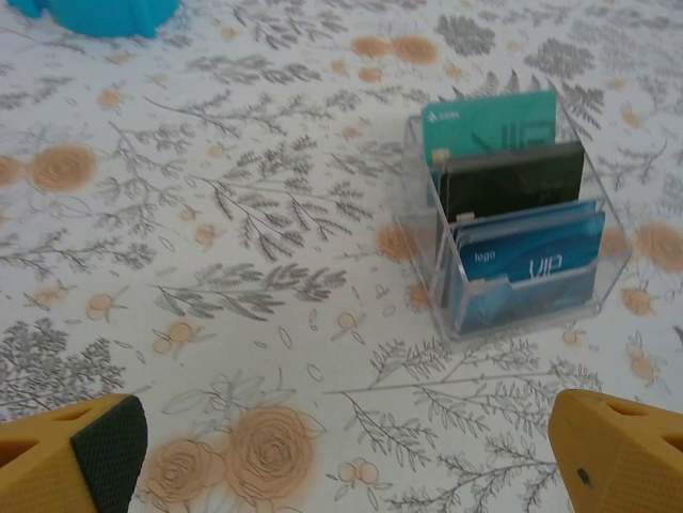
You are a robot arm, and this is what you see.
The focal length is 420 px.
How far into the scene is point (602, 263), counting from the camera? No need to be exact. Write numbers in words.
Two hundred sixty-nine millimetres.
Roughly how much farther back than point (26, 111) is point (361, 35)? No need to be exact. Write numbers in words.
Eighty-two millimetres.
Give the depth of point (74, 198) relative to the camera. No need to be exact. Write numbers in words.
Two hundred sixty millimetres.
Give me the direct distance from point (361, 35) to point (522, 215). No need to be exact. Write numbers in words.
Two hundred forty-five millimetres.
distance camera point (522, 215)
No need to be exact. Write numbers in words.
Two hundred nineteen millimetres.
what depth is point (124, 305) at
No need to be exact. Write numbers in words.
Two hundred twenty-nine millimetres.
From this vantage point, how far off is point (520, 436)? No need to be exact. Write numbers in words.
Two hundred fifteen millimetres.
